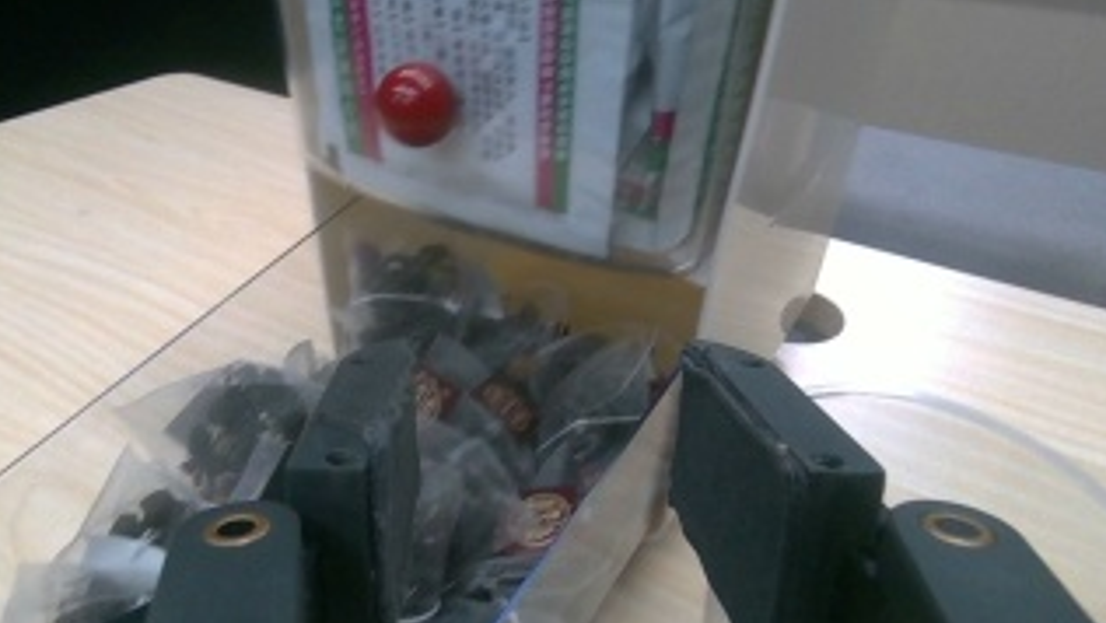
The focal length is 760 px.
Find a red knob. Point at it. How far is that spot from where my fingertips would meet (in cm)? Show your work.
Where the fingertips would meet: pixel (538, 390), depth ≈ 11.2 cm
Red knob: pixel (414, 92), depth ≈ 15.5 cm
Forward = object depth − fingertip depth = 15.5 − 11.2 = 4.3 cm
Right of the fingertips ≈ -2.2 cm
Down from the fingertips ≈ -5.8 cm
Straight-line distance = √(forward² + right² + down²) = √(4.3² + (-2.2)² + (-5.8)²) = 7.5 cm
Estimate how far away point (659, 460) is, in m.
0.193
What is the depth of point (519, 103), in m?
0.155
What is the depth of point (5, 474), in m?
0.175
